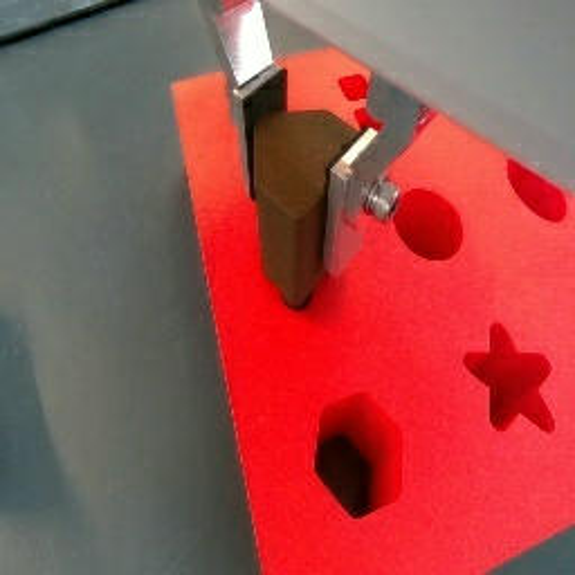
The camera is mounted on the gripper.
<question>Range to the hexagon seen at (x=353, y=454)? I need it in inches.</question>
<answer>7.0</answer>
<question>What's the range from the camera to the surface at (x=430, y=333)? I need it in inches.</question>
<answer>5.9</answer>
<question>How far away from the viewer does the surface at (x=124, y=111) sit? I need it in inches.</question>
<answer>10.9</answer>
<question>In the actual world, the hexagon seen at (x=353, y=454) is how far from the surface at (x=430, y=333)? I need it in inches.</question>
<answer>2.4</answer>
<question>Next, the distance between the surface at (x=475, y=436) and the surface at (x=124, y=111). I need it in inches.</question>
<answer>11.3</answer>
<question>How far does the camera sit from the surface at (x=470, y=513)? I need it in inches.</question>
<answer>4.8</answer>
<question>Estimate how far from the lens the surface at (x=367, y=311) is. I need it in inches.</question>
<answer>6.0</answer>
<question>What is the distance between the camera and the surface at (x=281, y=454)? I need it in inches.</question>
<answer>5.0</answer>
